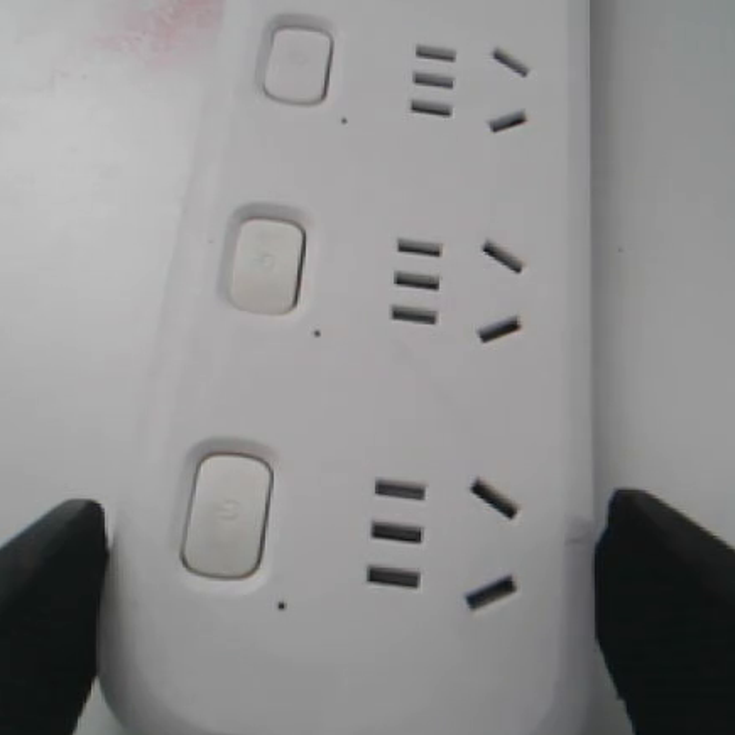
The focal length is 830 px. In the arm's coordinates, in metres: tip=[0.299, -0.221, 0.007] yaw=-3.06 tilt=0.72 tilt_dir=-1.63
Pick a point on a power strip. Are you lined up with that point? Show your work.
Power strip: pixel (350, 583)
Going straight down, the gripper lands at: (356, 589)
Gap right in the image ≈ -0.002 m
Gap up in the image ≈ -0.001 m
Image right, in the arm's axes = (cos(yaw), sin(yaw)) = (cos(-3.06), sin(-3.06)) = (-0.997, -0.082)
Image up, in the arm's axes = (-sin(yaw), cos(yaw)) = (0.082, -0.997)
Move = gap right × image right + gap up × image up = -0.002 × (-0.997, -0.082) + (-0.001) × (0.082, -0.997) = (0.002, 0.001) m
New position = tip + move = (0.299, -0.221) + (0.002, 0.001) = (0.301, -0.220) m
Length of the move = √(0.002² + 0.001²) = 0.002 m
Lined up (within 0.02 m)? 0.002 < 0.02, so yes
